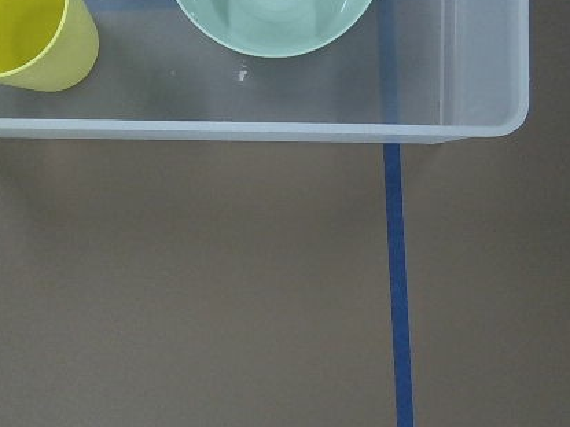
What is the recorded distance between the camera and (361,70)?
38.3 cm

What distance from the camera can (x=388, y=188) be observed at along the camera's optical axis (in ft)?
1.253

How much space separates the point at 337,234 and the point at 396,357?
3.22 inches

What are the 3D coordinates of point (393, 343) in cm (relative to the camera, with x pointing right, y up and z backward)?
(6.5, -7.8, -38.0)

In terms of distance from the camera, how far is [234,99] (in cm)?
38.5

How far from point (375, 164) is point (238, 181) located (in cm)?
8.3

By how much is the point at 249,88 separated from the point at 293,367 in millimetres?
169

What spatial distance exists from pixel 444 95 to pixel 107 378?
0.263 m

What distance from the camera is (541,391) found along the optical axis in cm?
37.8

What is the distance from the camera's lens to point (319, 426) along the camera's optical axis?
1.249 feet

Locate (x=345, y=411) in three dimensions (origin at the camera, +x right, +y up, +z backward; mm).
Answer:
(36, -118, -381)

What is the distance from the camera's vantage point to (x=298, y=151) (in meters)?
0.384

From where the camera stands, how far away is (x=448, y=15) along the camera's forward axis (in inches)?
15.01

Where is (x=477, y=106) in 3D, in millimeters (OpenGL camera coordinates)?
(103, 57, -340)

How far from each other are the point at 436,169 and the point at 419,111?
0.118 feet

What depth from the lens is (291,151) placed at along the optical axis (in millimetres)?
384

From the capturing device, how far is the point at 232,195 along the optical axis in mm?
384

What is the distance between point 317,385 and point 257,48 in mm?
204
